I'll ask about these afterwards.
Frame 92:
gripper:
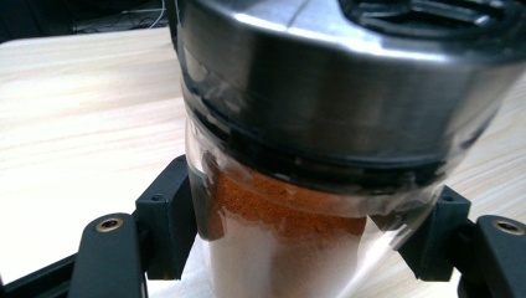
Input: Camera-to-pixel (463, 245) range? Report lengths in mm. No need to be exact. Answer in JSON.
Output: {"answer_mm": 68}
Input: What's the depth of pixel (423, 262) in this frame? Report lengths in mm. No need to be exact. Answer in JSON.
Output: {"answer_mm": 74}
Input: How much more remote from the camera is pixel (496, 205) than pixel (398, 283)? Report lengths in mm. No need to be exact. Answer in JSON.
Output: {"answer_mm": 61}
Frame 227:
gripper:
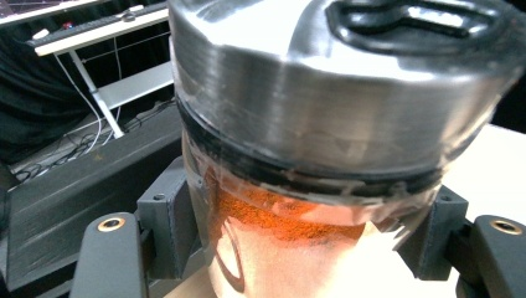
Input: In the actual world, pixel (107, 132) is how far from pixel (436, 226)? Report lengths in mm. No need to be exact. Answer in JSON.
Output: {"answer_mm": 2111}
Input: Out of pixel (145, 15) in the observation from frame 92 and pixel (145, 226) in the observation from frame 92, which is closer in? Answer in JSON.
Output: {"answer": "pixel (145, 226) in the observation from frame 92"}
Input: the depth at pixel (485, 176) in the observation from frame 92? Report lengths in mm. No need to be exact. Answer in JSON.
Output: {"answer_mm": 264}
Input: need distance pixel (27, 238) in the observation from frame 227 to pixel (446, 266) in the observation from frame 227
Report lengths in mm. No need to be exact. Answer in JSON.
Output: {"answer_mm": 255}
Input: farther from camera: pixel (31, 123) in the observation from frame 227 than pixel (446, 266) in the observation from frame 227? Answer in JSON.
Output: {"answer": true}
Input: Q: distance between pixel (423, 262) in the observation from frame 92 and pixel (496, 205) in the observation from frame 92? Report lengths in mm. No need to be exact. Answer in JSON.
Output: {"answer_mm": 232}
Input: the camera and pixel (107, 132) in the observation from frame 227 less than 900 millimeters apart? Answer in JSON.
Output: {"answer": false}
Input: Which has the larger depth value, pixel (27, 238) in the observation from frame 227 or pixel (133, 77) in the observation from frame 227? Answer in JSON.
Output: {"answer": "pixel (133, 77) in the observation from frame 227"}
